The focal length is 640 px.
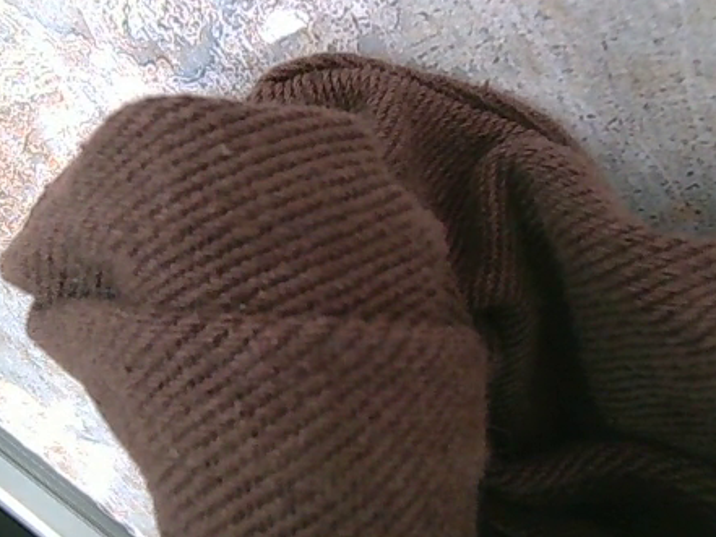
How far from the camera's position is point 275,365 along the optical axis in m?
0.049

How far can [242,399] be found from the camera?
49 mm

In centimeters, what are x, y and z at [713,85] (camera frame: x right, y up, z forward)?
(3.6, 1.8, 6.4)

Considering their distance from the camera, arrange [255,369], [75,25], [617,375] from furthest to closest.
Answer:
[75,25] > [617,375] > [255,369]

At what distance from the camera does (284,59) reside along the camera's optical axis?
8.1 cm

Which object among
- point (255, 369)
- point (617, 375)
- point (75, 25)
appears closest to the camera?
point (255, 369)

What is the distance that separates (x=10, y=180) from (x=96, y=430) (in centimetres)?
7.0

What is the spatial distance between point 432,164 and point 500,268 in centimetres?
1.4

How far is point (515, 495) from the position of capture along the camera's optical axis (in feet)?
0.256

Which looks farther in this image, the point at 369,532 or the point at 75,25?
the point at 75,25

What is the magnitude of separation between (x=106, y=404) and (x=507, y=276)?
0.044m

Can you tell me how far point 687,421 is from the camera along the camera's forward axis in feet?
0.221

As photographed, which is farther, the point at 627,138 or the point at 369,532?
the point at 627,138

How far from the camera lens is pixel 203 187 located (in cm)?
5.1

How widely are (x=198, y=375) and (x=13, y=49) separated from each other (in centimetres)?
7.7

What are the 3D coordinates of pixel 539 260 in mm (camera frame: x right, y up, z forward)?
(21, 1, 73)

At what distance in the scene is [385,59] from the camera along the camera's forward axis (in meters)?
0.076

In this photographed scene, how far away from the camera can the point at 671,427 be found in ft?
0.227

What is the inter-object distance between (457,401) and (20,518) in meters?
0.220

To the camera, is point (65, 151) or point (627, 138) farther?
point (65, 151)

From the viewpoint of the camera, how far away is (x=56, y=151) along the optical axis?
0.352 ft

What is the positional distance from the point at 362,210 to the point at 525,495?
0.145 feet

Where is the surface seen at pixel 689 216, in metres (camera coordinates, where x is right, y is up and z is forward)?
(0.037, 0.006, 0.073)
